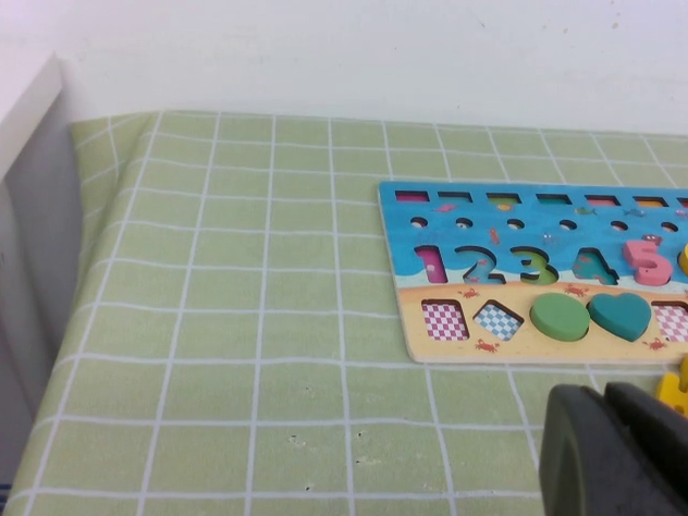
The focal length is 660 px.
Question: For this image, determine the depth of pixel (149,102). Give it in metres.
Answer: ~0.609 metres

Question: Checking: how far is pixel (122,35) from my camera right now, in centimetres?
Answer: ~57.1 centimetres

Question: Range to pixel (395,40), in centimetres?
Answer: ~58.9 centimetres

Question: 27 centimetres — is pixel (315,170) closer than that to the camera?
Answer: No

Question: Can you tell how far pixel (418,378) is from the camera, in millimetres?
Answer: ~380 millimetres

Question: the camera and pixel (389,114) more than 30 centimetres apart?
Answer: Yes

